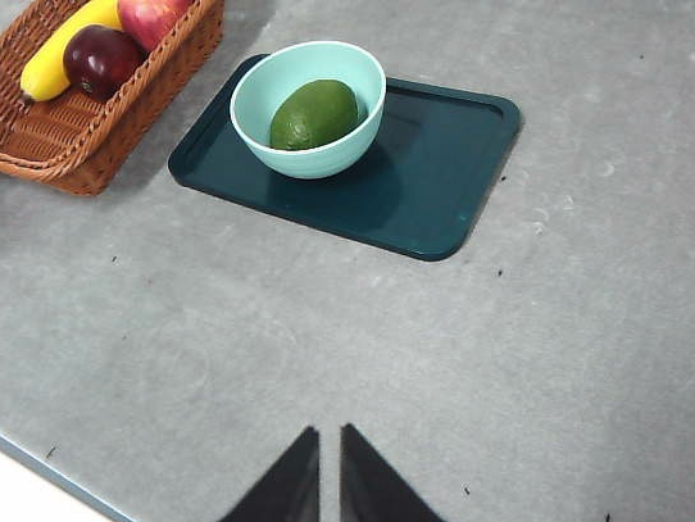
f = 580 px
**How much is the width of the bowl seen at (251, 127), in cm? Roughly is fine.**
about 11 cm

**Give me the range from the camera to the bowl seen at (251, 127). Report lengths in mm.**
about 451 mm

